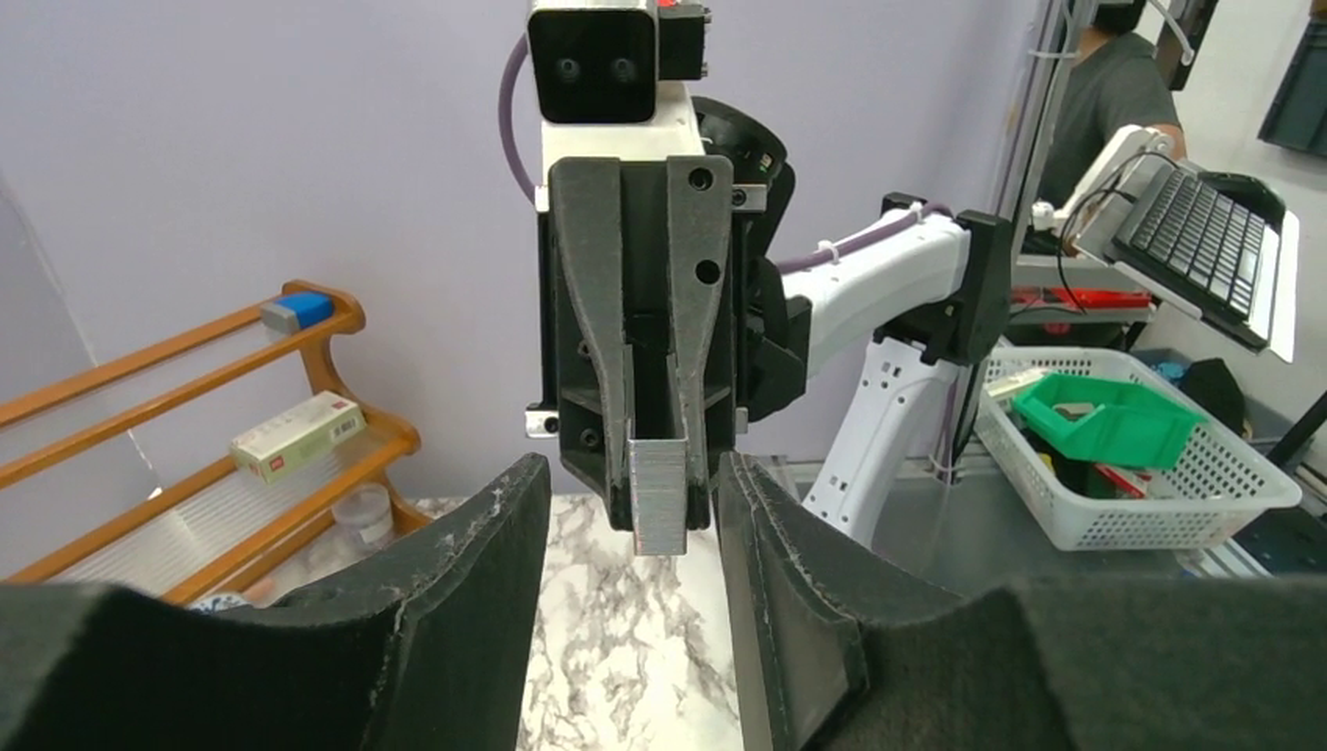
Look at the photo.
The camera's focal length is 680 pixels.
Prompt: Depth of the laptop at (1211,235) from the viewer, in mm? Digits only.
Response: 667

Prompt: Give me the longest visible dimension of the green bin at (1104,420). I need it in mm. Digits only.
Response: 215

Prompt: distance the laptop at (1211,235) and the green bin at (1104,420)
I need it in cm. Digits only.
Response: 26.0

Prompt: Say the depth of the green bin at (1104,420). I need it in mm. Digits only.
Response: 840

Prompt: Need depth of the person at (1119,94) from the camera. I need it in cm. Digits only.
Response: 132.0

